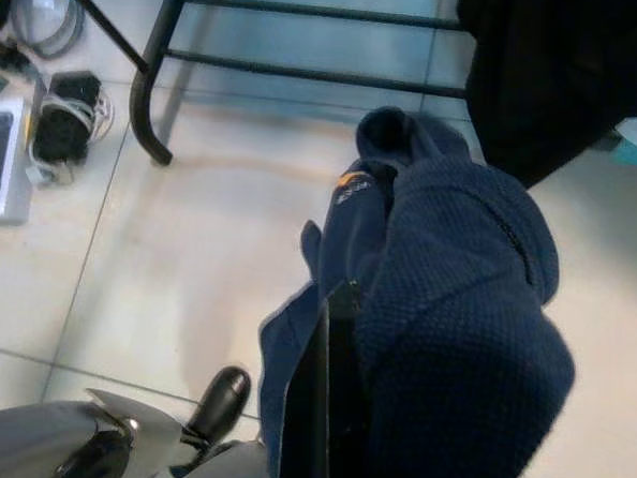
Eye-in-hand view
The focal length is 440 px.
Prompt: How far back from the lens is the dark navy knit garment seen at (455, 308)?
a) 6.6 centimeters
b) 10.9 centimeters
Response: a

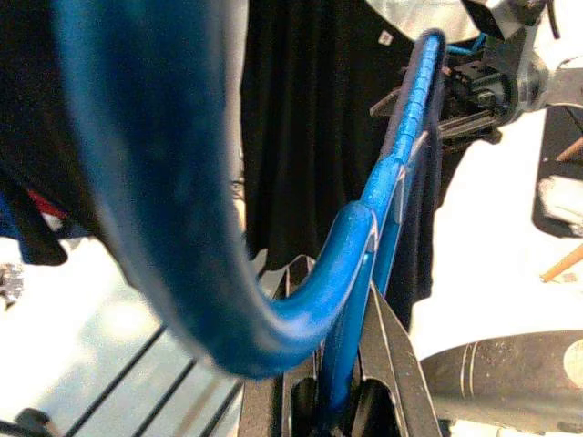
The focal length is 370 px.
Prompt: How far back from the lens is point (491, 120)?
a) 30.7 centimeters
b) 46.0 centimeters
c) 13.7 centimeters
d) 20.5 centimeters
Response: a

